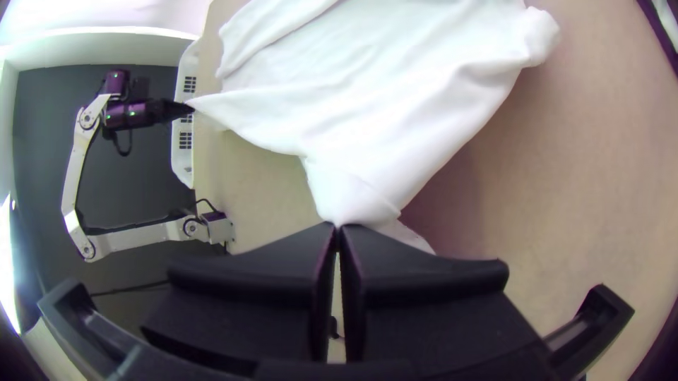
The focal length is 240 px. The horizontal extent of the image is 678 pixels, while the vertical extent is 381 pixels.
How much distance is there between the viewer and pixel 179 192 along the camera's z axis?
4.599ft

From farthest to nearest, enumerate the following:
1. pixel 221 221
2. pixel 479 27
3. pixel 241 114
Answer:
pixel 221 221 → pixel 241 114 → pixel 479 27

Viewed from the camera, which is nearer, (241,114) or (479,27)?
(479,27)

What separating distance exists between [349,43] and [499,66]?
17.6 centimetres

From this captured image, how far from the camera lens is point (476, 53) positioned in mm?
167

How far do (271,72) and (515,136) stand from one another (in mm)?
342

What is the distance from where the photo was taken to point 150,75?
3.878ft

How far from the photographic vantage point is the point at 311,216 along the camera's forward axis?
331 millimetres

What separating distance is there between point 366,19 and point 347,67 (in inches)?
2.47

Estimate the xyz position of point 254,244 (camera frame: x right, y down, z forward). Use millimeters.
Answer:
(-172, 168, 451)

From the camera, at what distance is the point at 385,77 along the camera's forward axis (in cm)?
22.6

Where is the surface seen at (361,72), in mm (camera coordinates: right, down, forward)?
(24, -98, 252)

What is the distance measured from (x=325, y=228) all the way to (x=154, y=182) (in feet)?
5.574

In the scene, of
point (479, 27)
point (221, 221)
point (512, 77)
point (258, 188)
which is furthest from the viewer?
point (221, 221)

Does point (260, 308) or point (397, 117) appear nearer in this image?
point (260, 308)

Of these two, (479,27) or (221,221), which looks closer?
(479,27)

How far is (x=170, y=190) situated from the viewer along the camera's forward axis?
1.354m

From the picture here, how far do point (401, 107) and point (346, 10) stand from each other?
163 millimetres

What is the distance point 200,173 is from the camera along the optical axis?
0.647 meters

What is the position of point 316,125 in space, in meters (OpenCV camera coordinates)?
(-0.024, -0.038, 0.254)

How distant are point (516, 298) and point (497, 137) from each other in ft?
0.516

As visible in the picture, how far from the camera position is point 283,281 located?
0.037 m

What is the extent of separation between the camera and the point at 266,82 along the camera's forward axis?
0.367m
